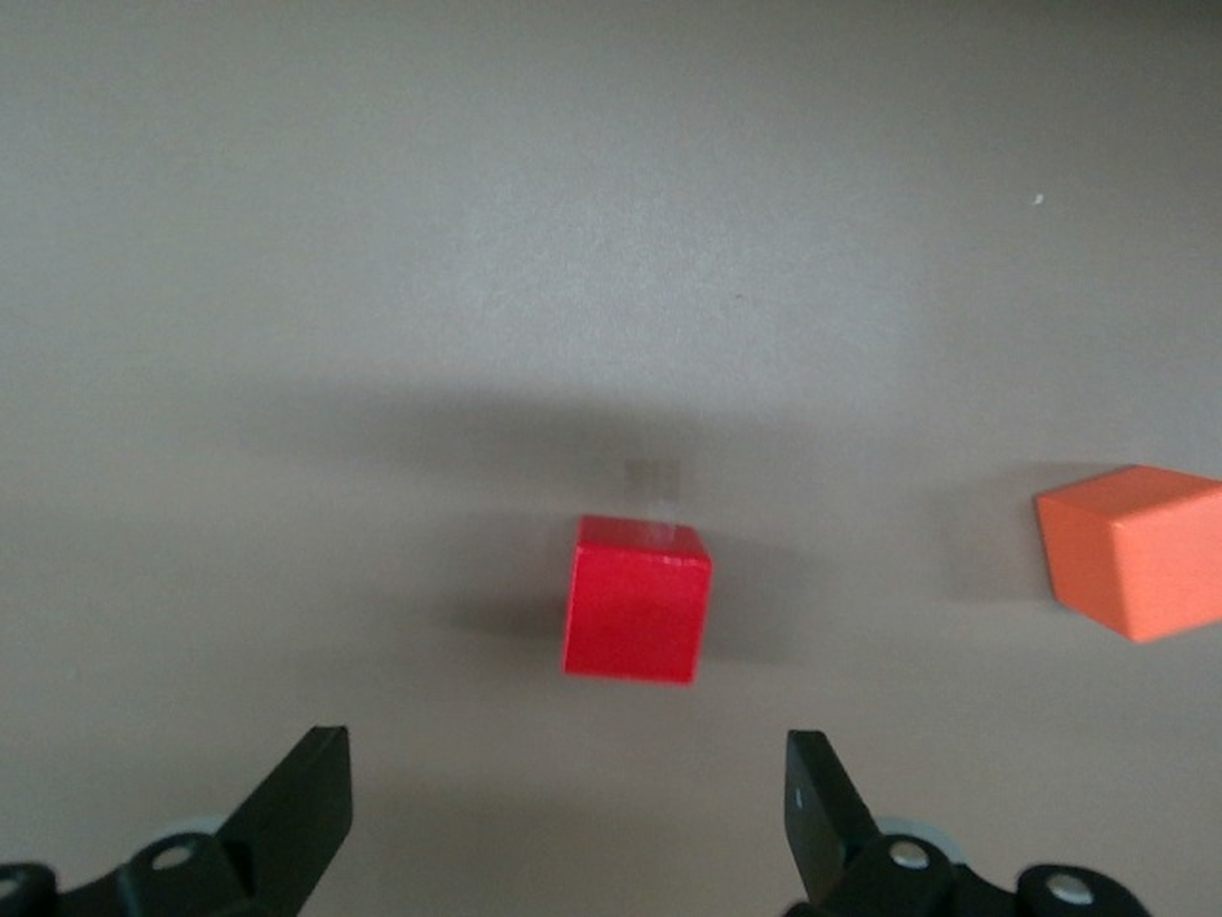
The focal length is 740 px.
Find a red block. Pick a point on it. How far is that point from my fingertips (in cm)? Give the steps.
Where the fingertips would meet: at (570, 746), depth ≈ 16.4 cm
Red block: at (642, 574), depth ≈ 25.3 cm
Ahead = object depth - fingertip depth = 25.3 - 16.4 = 8.9 cm
Right of the fingertips ≈ 1.9 cm
Down from the fingertips ≈ -2.6 cm
Distance = √(ahead² + right² + down²) = √(8.9² + 1.9² + (-2.6)²) = 9.5 cm
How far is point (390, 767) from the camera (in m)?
0.323
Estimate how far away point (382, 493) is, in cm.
30.2
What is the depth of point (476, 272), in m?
0.288
